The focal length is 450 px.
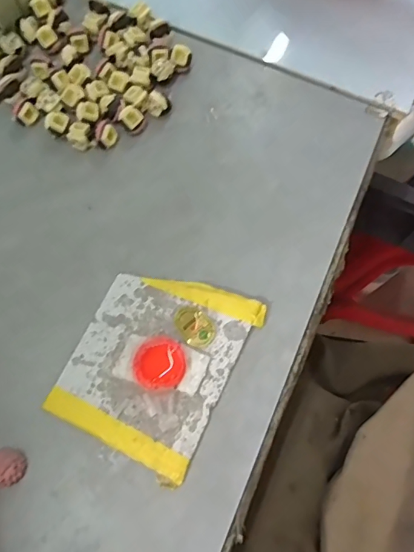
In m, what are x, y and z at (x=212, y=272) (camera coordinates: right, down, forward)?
(0.003, -0.002, 0.287)

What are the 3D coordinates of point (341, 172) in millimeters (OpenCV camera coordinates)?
(92, -71, 313)

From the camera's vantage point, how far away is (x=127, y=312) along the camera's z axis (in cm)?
27.7

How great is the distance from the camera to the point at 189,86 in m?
0.327

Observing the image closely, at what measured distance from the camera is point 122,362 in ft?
0.873

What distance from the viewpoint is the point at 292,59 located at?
0.355 meters

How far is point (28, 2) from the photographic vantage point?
1.103ft

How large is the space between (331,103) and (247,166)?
0.081 metres

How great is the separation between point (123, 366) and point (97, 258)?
2.80 inches

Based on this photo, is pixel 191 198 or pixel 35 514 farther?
pixel 191 198

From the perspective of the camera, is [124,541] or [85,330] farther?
[85,330]

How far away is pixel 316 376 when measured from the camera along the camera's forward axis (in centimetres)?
43.7

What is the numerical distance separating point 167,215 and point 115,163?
5.3 centimetres

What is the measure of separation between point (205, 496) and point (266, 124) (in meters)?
0.244

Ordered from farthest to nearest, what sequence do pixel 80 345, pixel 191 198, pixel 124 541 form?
pixel 191 198 → pixel 80 345 → pixel 124 541

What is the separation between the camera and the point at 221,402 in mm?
262

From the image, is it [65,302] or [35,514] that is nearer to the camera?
[35,514]

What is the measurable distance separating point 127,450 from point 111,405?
27 millimetres

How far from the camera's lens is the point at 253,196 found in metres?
0.304

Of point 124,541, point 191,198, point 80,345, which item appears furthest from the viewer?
point 191,198

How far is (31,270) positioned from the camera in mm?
286

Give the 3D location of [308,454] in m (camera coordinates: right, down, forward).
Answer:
(0.078, 0.138, 0.341)

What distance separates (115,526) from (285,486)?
146 mm
